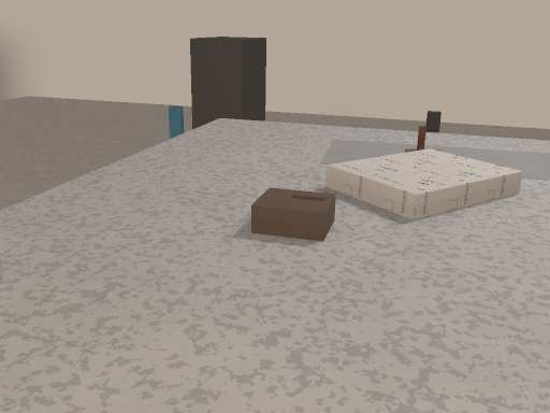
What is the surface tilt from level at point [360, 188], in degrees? about 90 degrees
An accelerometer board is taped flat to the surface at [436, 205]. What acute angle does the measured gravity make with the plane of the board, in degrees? about 0 degrees
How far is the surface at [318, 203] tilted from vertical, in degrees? about 88 degrees
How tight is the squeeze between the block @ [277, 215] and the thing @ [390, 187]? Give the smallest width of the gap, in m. about 0.08 m
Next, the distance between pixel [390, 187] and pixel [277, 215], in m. about 0.17 m
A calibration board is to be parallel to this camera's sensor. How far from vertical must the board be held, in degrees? about 18 degrees
